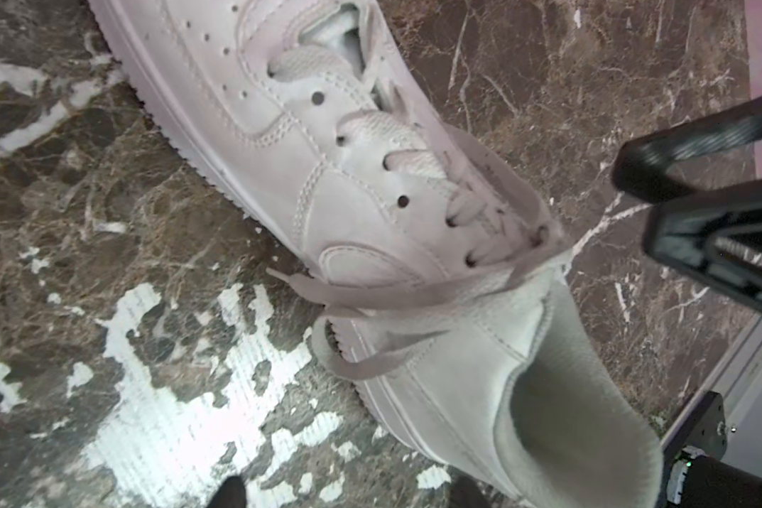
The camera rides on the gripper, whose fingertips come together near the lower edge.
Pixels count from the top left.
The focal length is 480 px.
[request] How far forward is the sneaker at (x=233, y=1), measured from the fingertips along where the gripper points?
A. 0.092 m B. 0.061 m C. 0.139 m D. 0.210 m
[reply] A
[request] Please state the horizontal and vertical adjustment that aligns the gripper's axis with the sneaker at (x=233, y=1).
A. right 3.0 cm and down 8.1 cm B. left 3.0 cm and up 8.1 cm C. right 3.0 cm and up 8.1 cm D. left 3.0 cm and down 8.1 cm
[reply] B
